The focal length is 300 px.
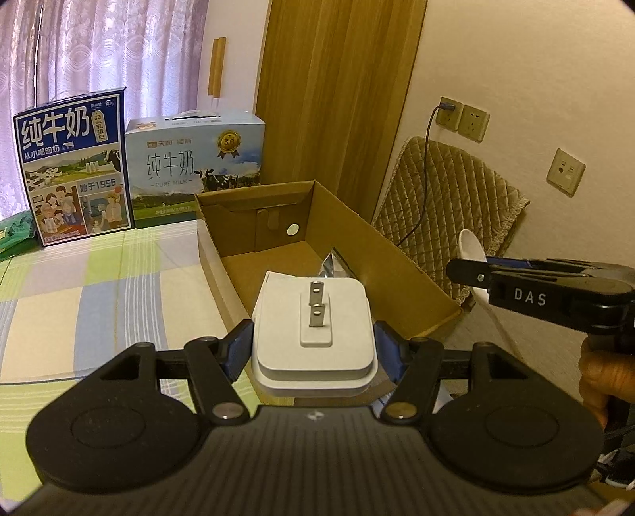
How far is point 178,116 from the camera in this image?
1.686ft

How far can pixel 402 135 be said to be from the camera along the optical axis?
2.990 feet

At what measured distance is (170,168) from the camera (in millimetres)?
495

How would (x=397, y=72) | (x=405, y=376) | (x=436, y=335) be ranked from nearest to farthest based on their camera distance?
(x=405, y=376)
(x=436, y=335)
(x=397, y=72)

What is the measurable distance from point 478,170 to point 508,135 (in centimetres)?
13.2

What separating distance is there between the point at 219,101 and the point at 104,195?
1.996 feet

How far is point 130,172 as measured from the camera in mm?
457

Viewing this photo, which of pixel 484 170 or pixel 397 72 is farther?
pixel 397 72

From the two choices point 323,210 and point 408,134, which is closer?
point 323,210

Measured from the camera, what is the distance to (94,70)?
86.9cm

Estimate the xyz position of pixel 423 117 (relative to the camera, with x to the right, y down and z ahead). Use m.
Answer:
(0.342, -0.429, 0.822)

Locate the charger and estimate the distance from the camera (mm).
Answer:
(313, 333), 130 mm

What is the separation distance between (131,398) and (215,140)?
21.14 inches

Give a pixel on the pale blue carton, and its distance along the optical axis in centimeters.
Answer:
(196,159), 51.2 centimeters

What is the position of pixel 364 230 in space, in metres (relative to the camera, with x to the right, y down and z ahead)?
(0.072, -0.033, 0.424)

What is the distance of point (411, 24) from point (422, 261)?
75.1 centimetres

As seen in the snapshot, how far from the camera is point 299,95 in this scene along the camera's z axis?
2.224 feet

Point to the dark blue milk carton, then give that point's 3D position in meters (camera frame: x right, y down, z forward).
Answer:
[74, 171], at (-0.437, -0.149, 0.388)

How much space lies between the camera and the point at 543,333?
0.608m

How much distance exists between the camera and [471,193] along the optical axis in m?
0.687
